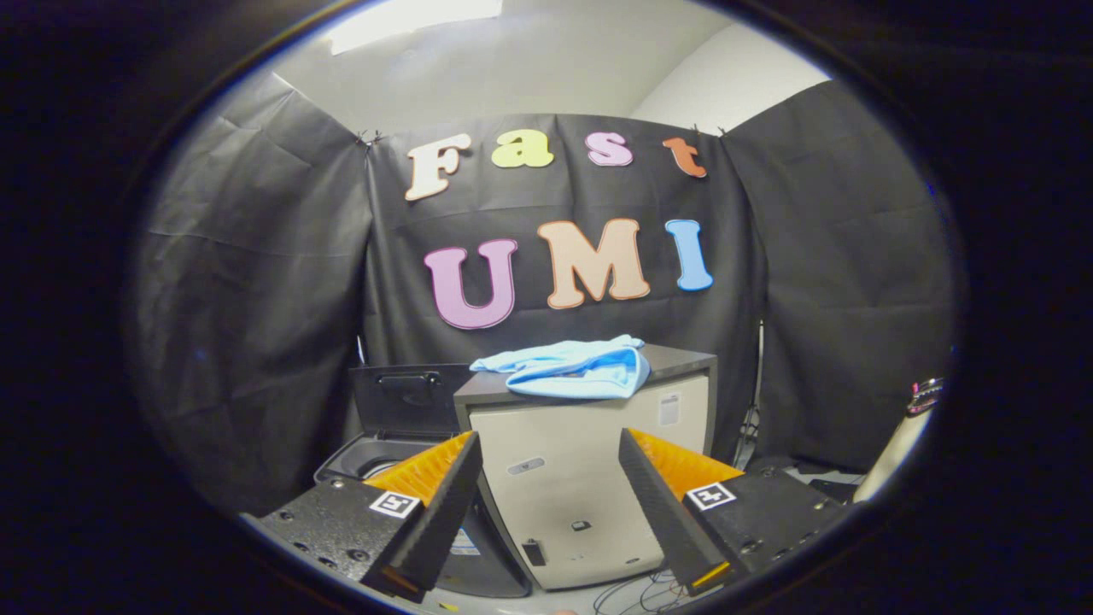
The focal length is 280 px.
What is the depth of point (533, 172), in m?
0.81
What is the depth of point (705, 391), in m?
0.38
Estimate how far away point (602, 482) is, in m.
0.35
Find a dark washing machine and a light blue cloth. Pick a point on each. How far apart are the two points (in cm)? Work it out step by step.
Dark washing machine: pixel (404, 394), depth ≈ 57.8 cm
Light blue cloth: pixel (578, 370), depth ≈ 36.0 cm
Offset across the image ≈ 40.8 cm
Depth offset = 57.8 − 36.0 = 21.8 cm
Total distance = √(offset across the image² + depth offset²) = √(40.8² + 21.8²) = 46.3 cm
